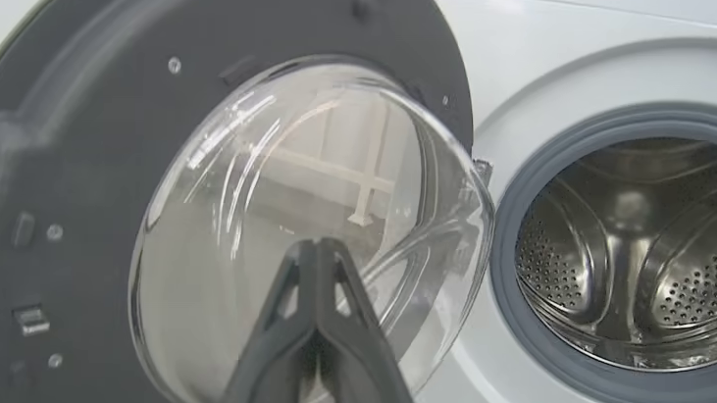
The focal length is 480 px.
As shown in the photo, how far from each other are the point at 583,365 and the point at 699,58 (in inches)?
14.16

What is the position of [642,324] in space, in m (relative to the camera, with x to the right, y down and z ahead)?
(0.498, 0.215, 0.846)

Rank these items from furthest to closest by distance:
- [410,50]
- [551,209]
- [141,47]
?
[551,209], [410,50], [141,47]

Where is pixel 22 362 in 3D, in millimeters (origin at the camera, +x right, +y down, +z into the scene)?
(-173, 84, 235)

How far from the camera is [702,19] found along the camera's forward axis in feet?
1.508

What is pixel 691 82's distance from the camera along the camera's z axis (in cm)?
47.7

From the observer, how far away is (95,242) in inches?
9.74

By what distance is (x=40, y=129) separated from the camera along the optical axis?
0.216 meters

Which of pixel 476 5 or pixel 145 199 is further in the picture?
pixel 476 5

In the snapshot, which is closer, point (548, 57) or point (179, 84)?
point (179, 84)

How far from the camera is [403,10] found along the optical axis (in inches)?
14.56

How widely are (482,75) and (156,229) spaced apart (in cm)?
40.9

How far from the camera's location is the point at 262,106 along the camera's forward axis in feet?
0.919

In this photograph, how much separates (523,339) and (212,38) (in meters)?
0.512

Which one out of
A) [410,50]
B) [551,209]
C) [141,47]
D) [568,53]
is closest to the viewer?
[141,47]

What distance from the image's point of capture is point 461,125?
0.483m

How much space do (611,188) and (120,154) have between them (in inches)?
32.61

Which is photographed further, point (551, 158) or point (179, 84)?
point (551, 158)

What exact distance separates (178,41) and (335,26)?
11.6cm

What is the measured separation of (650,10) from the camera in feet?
1.560

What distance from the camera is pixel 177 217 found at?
0.902 ft

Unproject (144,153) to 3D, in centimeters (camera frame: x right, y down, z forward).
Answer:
(-11.5, -2.6, 25.4)

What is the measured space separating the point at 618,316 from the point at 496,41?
0.598m
